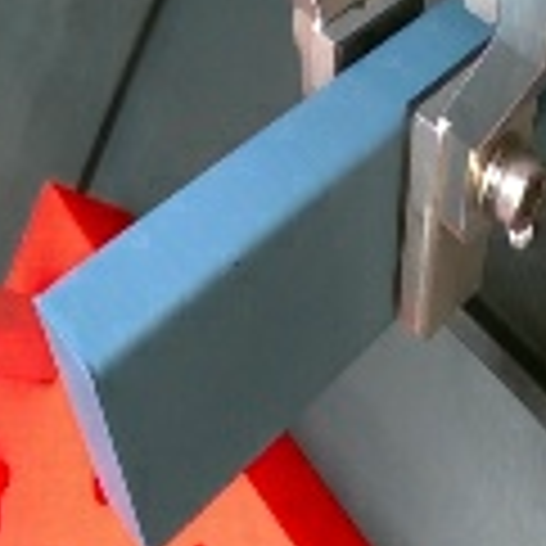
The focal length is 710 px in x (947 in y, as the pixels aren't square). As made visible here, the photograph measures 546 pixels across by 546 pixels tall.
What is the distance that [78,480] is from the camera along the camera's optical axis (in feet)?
1.083

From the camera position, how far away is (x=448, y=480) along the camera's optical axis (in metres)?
0.274

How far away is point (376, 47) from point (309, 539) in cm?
16.0

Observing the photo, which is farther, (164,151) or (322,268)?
(164,151)

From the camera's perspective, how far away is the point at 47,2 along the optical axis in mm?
400

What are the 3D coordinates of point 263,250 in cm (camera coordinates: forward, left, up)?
(11.6, 0.1, 0.3)

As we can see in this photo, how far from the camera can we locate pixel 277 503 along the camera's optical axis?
272mm

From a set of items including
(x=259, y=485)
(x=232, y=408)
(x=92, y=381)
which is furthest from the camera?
(x=259, y=485)

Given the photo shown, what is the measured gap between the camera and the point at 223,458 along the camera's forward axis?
0.130m

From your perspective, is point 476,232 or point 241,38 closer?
point 476,232

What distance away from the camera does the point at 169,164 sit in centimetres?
39.2

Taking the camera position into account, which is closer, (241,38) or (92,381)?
(92,381)

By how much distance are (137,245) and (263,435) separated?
3.9cm

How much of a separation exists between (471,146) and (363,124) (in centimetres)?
2.0

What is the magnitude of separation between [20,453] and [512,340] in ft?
0.803

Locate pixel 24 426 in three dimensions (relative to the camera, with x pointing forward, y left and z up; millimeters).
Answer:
(358, 122, -57)

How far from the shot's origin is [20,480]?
1.167ft

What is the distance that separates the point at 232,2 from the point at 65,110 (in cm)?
10.6

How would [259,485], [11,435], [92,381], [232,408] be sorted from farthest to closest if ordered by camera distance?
[11,435] > [259,485] > [232,408] > [92,381]

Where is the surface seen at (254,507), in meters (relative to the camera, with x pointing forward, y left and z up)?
(0.268, 0.007, -0.068)

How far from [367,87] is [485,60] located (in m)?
0.022

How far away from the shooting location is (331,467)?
307 millimetres

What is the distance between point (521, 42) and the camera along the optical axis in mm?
118
